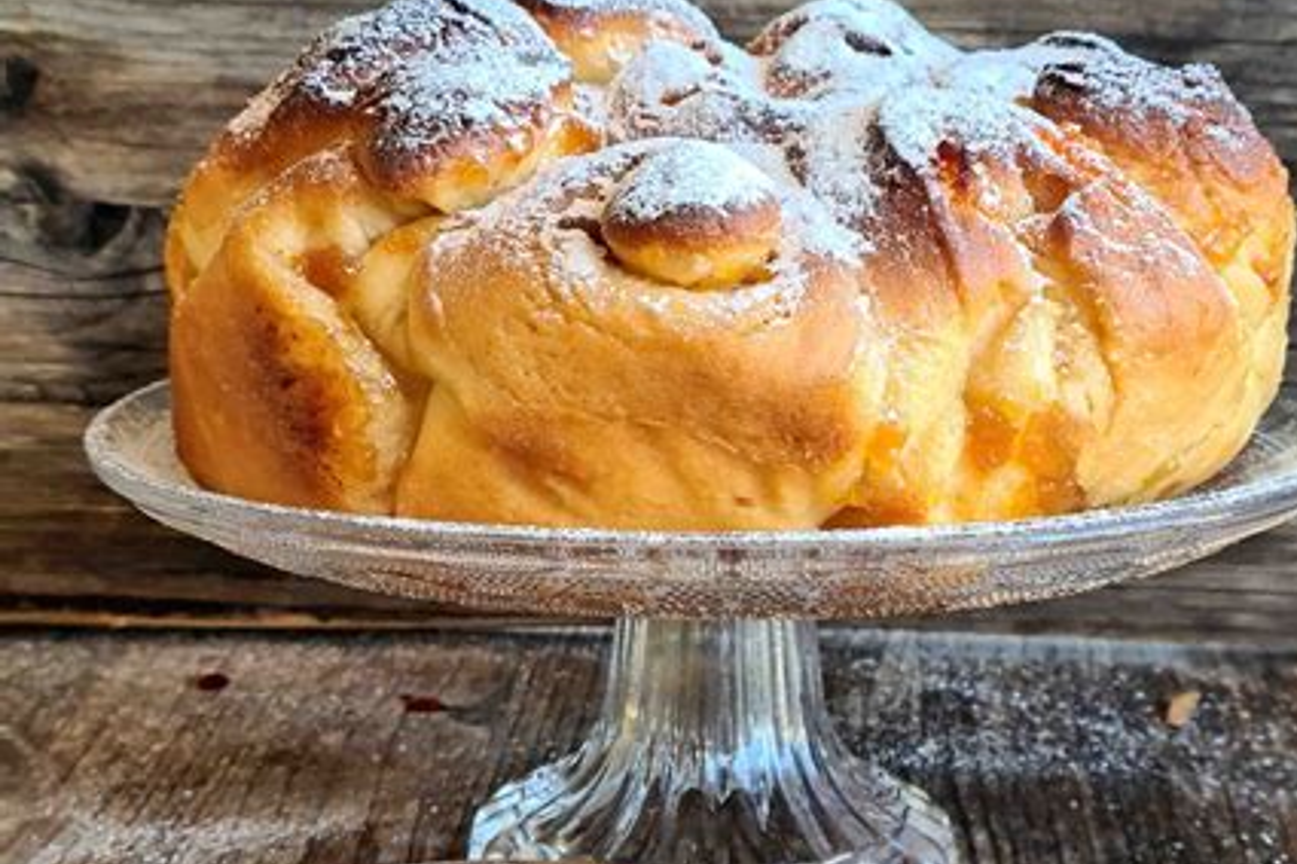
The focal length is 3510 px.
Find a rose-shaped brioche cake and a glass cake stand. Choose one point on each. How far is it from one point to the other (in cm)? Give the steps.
Rose-shaped brioche cake: at (718, 267), depth ≈ 66.4 cm
Glass cake stand: at (727, 651), depth ≈ 79.4 cm
Difference across the image ≈ 7.3 cm
Depth difference = 79.4 - 66.4 = 13.0 cm
Total distance = √(difference across the image² + depth difference²) = √(7.3² + 13.0²) = 14.9 cm
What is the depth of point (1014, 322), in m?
0.693
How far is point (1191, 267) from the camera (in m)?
0.709
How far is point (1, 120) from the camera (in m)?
0.913
